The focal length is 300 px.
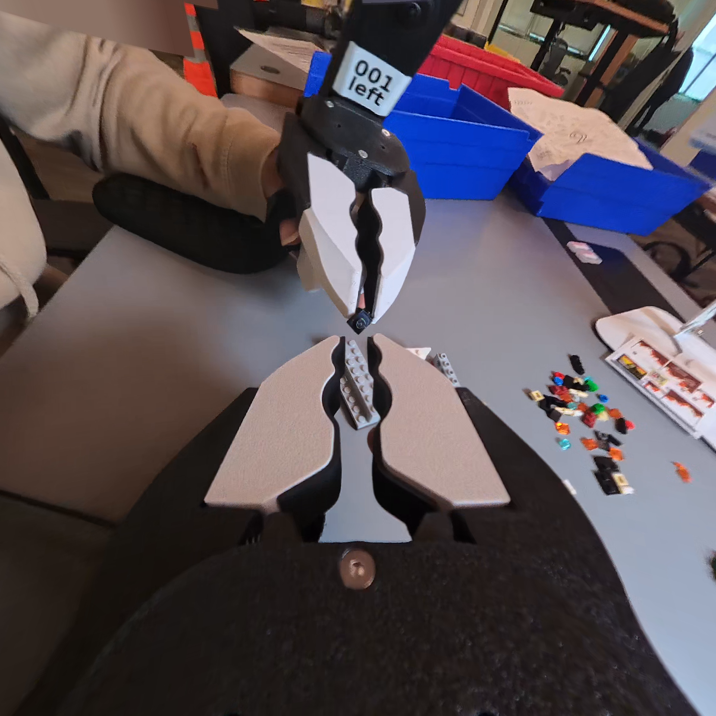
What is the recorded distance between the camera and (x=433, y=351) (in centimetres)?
26.9

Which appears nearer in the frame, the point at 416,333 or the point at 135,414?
the point at 135,414

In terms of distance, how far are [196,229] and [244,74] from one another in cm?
46.8

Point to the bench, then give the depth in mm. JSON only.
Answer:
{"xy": [484, 291], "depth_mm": 345}

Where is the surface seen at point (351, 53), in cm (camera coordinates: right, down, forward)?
(-0.4, -16.7, 16.4)

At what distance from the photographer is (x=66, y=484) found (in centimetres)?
15.2

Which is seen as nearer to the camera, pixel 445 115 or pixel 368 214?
pixel 368 214

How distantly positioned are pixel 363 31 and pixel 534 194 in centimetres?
45.8

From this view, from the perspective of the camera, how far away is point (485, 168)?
17.50 inches

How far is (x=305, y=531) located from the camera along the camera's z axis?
0.539 feet

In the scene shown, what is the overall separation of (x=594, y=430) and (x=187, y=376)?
32.6cm

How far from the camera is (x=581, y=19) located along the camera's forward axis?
2.239 meters

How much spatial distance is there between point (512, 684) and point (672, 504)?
11.90 inches

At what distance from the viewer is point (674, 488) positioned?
9.48 inches

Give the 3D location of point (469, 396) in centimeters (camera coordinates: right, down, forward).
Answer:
(3.4, 1.2, 9.3)

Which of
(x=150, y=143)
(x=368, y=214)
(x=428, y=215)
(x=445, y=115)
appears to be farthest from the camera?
(x=445, y=115)

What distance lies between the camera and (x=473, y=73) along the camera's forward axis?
59.2 centimetres

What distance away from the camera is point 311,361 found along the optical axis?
0.108 meters
